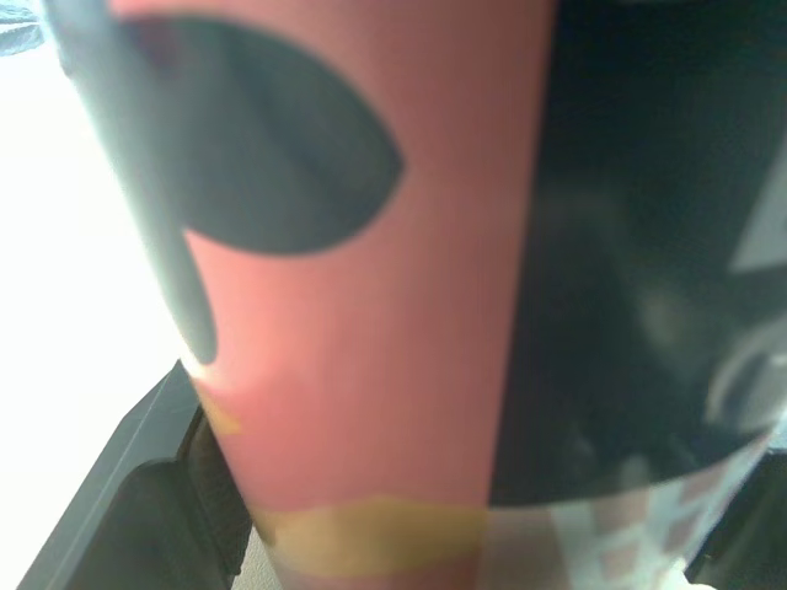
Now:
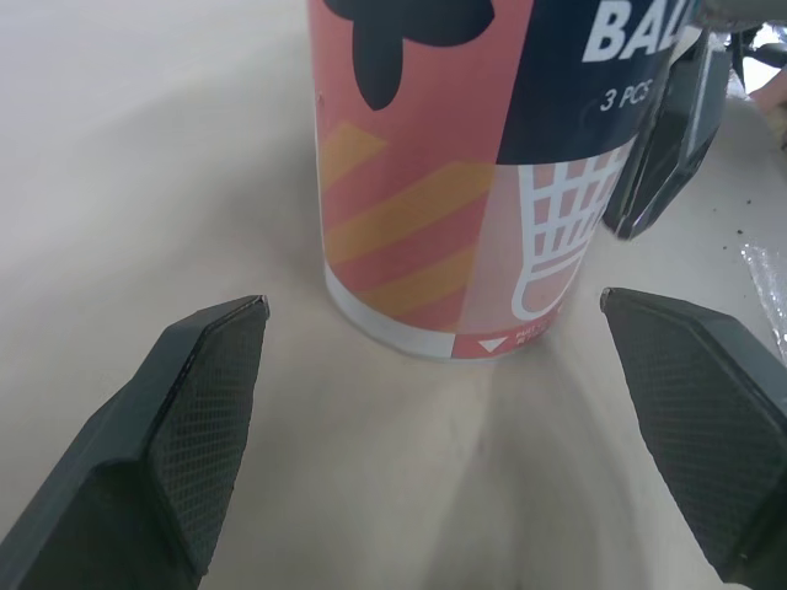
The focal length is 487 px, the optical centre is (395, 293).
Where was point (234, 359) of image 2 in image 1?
on the gripper
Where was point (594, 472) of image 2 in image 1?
out of view
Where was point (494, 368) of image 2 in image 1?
out of view
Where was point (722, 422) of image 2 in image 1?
on the gripper
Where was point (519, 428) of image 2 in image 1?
out of view
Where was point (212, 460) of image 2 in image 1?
on the gripper
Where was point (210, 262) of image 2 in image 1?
out of view
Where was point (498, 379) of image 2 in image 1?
out of view
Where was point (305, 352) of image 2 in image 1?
out of view
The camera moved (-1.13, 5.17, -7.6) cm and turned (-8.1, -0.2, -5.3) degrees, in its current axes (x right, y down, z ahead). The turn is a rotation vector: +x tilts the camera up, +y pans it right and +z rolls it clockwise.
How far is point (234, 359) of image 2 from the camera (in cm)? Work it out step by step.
In image 1: it moves with the camera, so can't triangulate
Depth by eye ≈ 8.0 cm
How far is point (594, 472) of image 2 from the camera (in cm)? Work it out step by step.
In image 1: out of view, so can't triangulate
Depth by eye ≈ 10.1 cm
